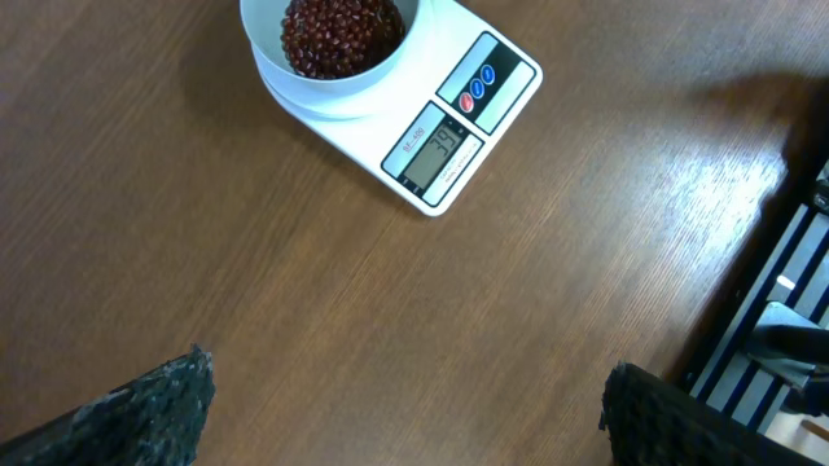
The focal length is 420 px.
Input: What's the approach distance from the fingertips to the blue button at <487, 73> in m?
Output: approx. 0.290 metres
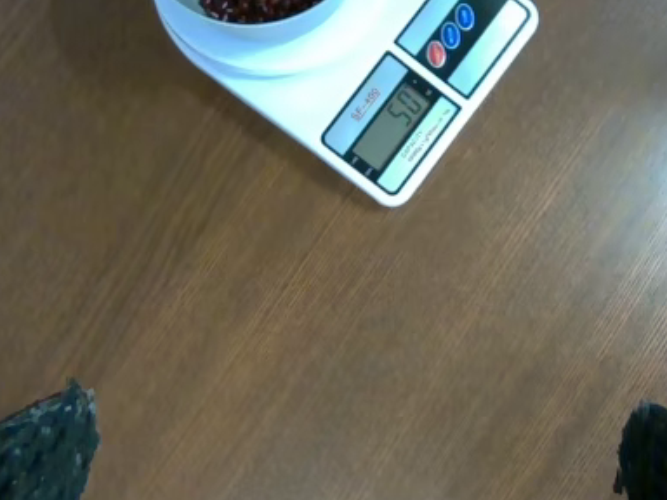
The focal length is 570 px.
Input: What's the approach distance from the fingertips to the blue button at <464, 14> in m?
Output: approx. 0.290 metres
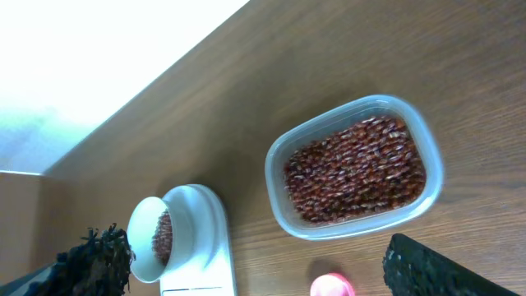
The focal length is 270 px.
Input: What's the approach distance from the fingertips to the round white bowl at <149, 270> in m?
Output: approx. 0.214 metres
